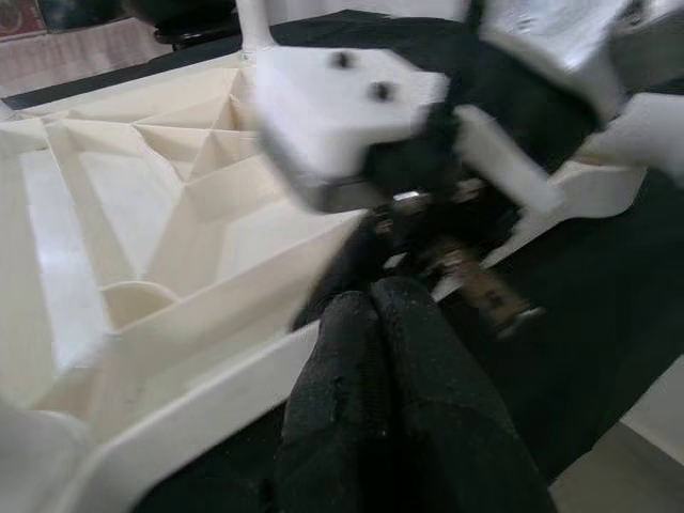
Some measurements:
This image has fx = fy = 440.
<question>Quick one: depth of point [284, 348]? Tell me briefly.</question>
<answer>That's 6.2 in.</answer>
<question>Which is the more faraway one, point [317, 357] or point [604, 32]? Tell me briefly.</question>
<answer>It's point [604, 32].</answer>
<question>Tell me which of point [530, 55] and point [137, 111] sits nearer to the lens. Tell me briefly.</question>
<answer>Point [530, 55] is nearer the lens.</answer>
